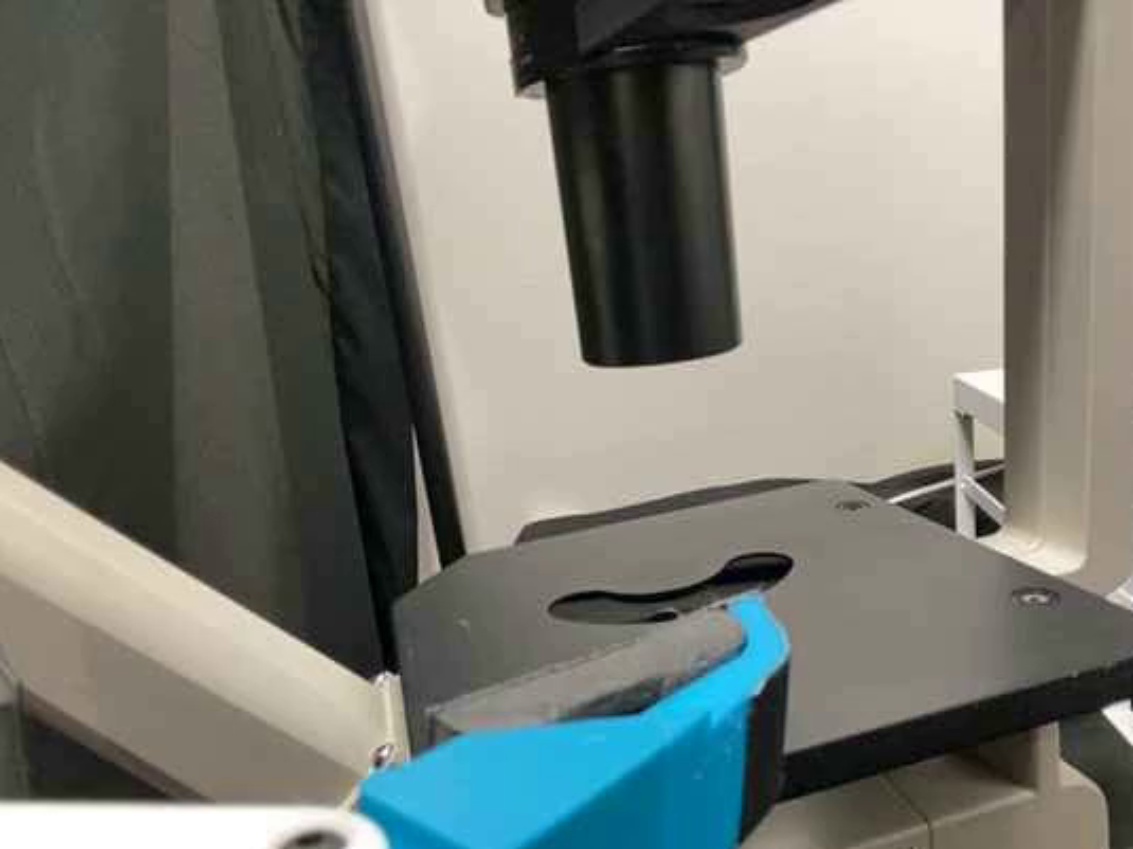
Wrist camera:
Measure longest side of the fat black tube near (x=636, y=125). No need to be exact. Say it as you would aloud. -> Three inches.
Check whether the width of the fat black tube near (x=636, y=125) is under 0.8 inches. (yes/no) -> No.
